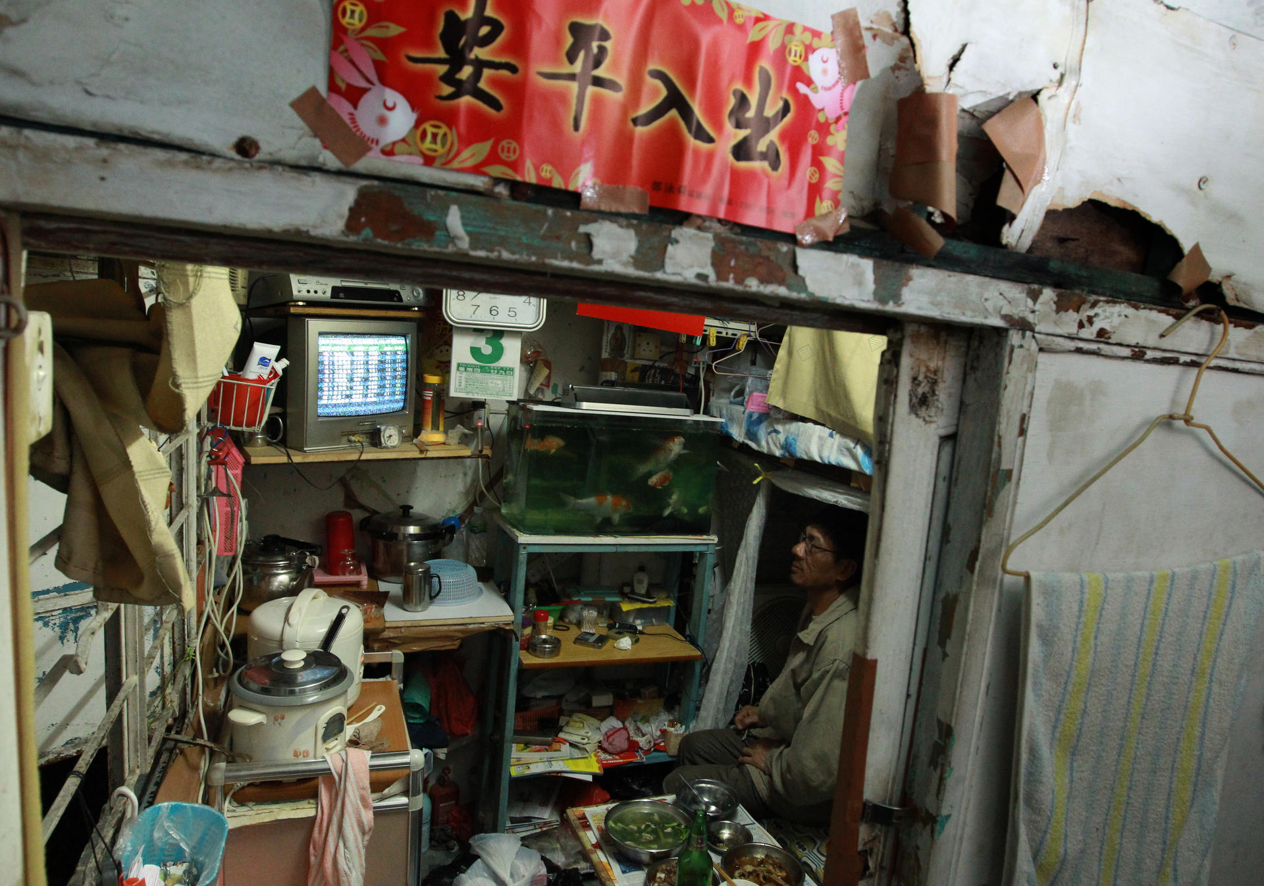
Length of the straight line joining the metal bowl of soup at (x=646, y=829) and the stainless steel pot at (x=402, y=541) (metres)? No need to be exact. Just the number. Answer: 1.0
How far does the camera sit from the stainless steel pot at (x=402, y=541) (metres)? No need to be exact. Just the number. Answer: 2.6
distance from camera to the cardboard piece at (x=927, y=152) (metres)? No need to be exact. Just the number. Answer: 1.0
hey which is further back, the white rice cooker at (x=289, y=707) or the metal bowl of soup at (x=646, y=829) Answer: metal bowl of soup
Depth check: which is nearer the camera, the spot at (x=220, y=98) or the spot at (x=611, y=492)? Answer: spot at (x=220, y=98)
